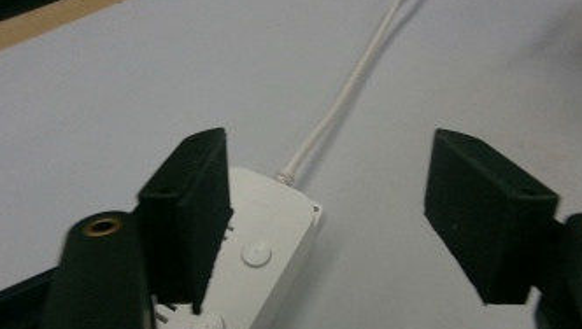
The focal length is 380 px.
If I'm looking through this camera, how far away is the smooth white plastic power strip at pixel [237, 301]? Use cm.
Answer:
Close to 17.6 cm.
If I'm looking through this camera, how far away is point [62, 28]? Use cm.
Answer:
Close to 40.0 cm.
If I'm looking through this camera, how far away is point [425, 91]? Use cm.
Answer:
Close to 32.4 cm.
